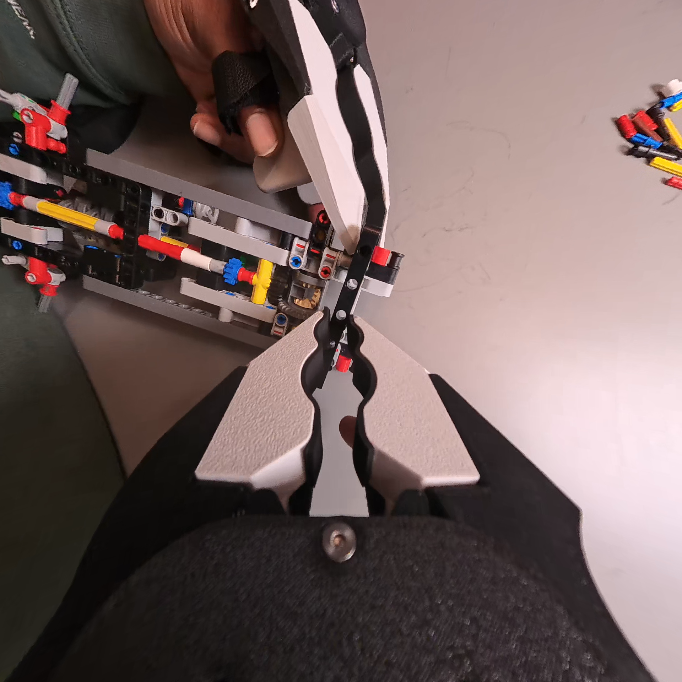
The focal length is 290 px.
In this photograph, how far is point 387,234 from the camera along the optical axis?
19.6 centimetres

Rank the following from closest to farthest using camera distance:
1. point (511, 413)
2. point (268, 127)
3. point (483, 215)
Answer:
point (268, 127) → point (511, 413) → point (483, 215)

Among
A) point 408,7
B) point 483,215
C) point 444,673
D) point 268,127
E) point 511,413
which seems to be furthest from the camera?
point 408,7

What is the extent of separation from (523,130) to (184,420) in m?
0.266

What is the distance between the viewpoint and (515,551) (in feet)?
0.170

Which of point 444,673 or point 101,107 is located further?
point 101,107

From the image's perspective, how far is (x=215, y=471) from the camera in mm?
64

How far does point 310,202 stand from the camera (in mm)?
187

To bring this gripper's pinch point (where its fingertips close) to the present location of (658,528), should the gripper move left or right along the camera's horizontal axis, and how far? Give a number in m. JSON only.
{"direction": "right", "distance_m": 0.173}

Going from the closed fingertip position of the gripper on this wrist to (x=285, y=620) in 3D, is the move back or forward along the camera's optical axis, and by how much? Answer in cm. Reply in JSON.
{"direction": "back", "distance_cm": 11.2}

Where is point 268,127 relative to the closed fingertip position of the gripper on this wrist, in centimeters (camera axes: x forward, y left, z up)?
(-1.4, 3.5, 8.9)

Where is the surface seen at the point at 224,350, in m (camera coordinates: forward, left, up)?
(0.193, 0.079, -0.006)

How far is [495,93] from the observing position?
20.4 centimetres

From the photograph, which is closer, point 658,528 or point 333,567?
point 333,567

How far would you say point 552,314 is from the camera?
0.585 feet

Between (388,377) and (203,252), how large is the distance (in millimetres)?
122

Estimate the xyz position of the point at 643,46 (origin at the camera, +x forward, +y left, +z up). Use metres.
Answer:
(0.199, -0.211, 0.205)

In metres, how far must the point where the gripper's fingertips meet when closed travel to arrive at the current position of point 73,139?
0.177

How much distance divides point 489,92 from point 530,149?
5.3 cm

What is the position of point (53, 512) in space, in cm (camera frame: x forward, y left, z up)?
(15.2, 15.3, -9.1)

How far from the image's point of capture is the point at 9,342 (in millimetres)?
175

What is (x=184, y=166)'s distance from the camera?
218mm

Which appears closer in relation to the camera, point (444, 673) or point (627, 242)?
point (444, 673)

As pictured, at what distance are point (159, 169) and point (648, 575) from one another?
1.323 feet

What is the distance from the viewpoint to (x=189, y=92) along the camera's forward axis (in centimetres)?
17.5

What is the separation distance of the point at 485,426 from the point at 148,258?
0.185 meters

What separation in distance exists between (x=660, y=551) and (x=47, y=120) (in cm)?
39.8
